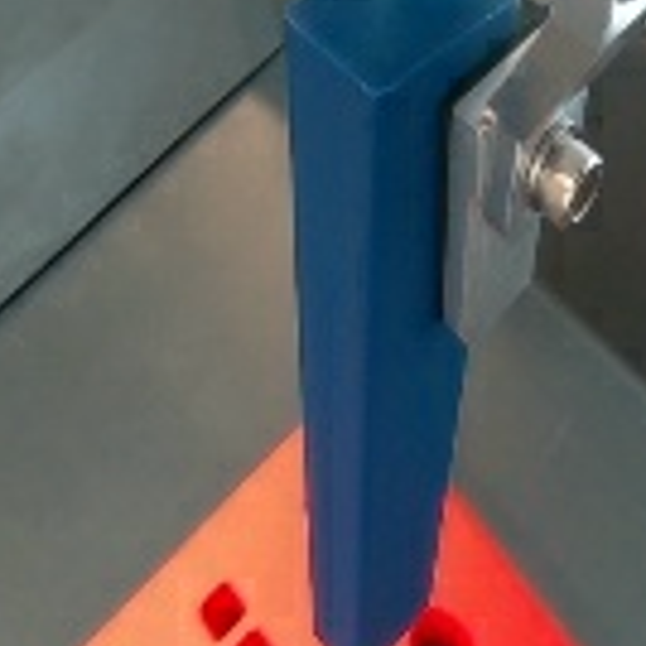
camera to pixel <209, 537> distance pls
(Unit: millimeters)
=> 396
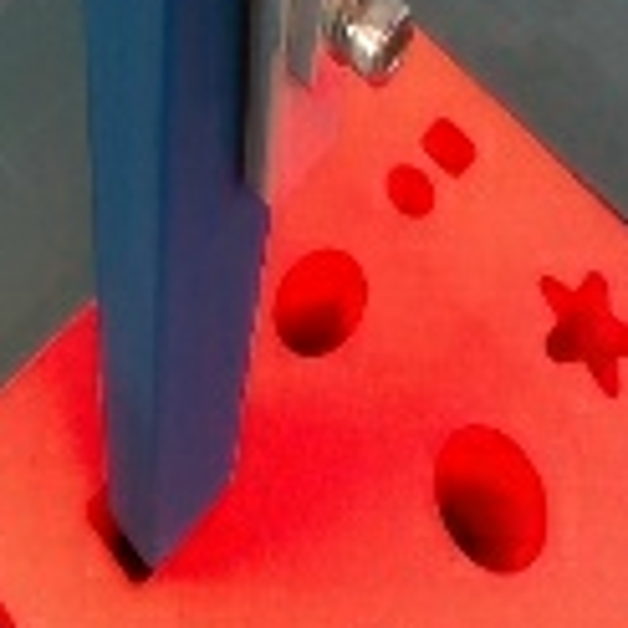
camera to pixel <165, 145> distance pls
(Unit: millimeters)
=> 123
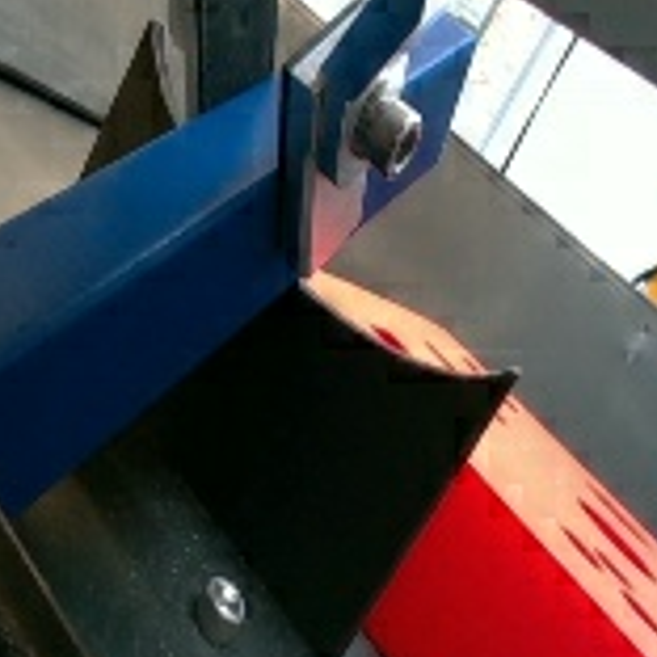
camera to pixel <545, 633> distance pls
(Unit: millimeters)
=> 181
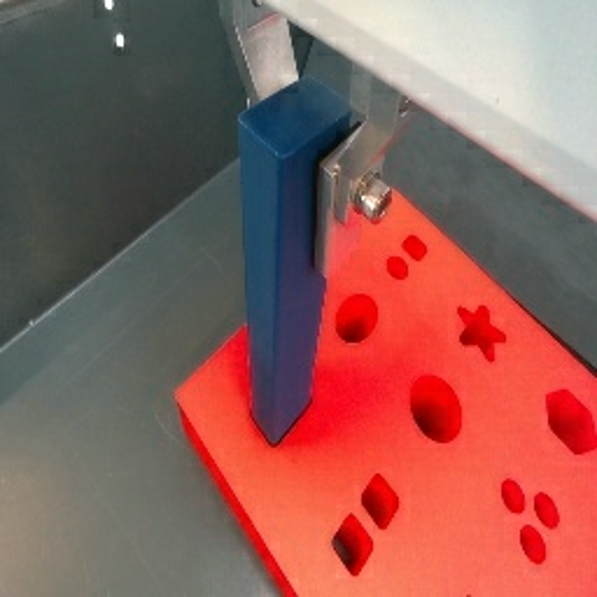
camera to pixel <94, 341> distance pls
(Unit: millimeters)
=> 285
